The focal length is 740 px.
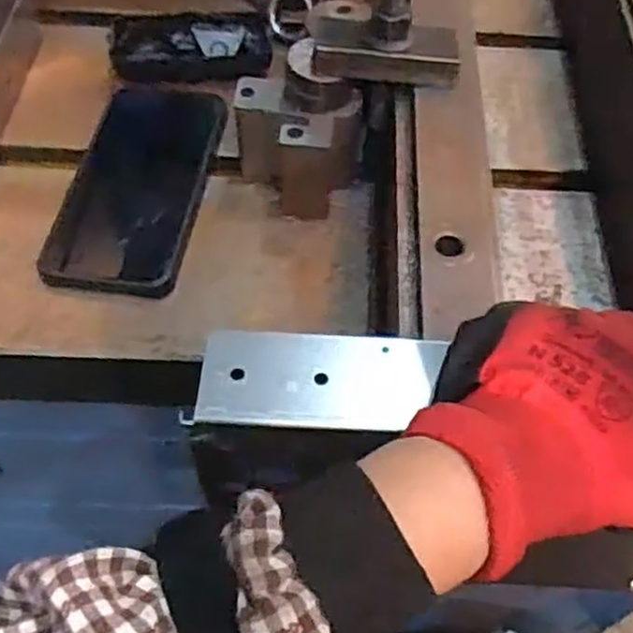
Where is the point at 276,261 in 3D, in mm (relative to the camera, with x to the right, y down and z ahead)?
(-24, -33, 453)

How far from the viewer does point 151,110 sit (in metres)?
0.53

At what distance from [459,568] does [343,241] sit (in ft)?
0.87

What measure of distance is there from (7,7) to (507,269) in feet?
1.20

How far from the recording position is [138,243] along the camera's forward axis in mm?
445

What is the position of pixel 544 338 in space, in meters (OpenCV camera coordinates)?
(0.088, 0.009, 0.282)

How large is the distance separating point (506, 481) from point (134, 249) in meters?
0.28

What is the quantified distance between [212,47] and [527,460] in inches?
16.49

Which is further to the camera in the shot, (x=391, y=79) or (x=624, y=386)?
(x=391, y=79)

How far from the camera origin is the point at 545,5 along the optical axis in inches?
24.23

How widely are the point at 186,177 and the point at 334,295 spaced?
126 mm

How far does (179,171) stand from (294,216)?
0.264 ft

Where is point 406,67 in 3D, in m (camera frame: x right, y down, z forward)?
(0.051, -0.140, 0.421)

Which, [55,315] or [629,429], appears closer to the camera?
[629,429]

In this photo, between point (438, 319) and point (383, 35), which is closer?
point (438, 319)

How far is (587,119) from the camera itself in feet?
1.75

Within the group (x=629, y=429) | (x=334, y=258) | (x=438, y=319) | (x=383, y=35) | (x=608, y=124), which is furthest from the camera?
(x=608, y=124)

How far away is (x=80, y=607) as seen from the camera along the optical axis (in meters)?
0.21

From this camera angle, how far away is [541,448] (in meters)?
0.24

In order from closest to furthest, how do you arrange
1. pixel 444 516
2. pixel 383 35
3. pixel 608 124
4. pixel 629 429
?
pixel 444 516, pixel 629 429, pixel 383 35, pixel 608 124

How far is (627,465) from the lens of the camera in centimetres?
26.5

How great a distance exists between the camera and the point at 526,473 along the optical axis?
0.24 metres

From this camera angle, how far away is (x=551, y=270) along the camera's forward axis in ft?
1.47
